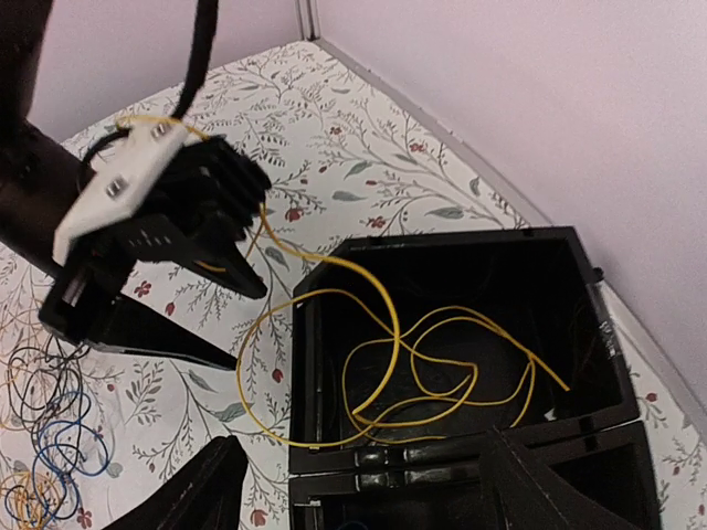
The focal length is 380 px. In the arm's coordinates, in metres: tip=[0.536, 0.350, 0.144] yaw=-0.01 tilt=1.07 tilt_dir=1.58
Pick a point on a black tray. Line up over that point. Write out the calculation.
Black tray: at (531, 278)
Spot straight below the gripper: (365, 470)
Offset right in the picture: about 0.113 m
Offset up in the picture: about 0.112 m
Picture right, in the arm's axes = (cos(yaw), sin(yaw)) = (cos(-0.01), sin(-0.01)) = (1.000, -0.010)
Picture up, in the arm's axes = (-sin(yaw), cos(yaw)) = (0.010, 1.000)
Move = offset right * picture right + offset up * picture up = 0.113 * (1.000, -0.010) + 0.112 * (0.010, 1.000) = (0.114, 0.111) m
Goal = tip + move = (0.536, 0.350) + (0.114, 0.111) = (0.650, 0.461) m
Distance to move = sqrt(0.114^2 + 0.111^2) = 0.159 m
Lined up already (within 0.02 m)? 0.159 >= 0.02, so no
